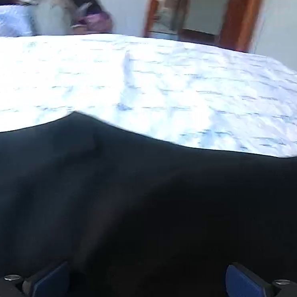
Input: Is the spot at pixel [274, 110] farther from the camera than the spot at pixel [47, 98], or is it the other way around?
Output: The spot at pixel [274, 110] is further.
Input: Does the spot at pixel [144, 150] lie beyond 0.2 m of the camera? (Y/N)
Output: Y
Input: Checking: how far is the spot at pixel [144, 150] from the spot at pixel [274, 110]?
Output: It comes to 0.276 m.
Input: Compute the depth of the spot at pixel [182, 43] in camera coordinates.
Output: About 0.703 m from the camera.
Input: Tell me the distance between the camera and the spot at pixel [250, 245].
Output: Looks like 0.180 m.
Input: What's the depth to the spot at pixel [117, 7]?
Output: Around 2.421 m.
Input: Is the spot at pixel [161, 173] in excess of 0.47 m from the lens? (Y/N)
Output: N
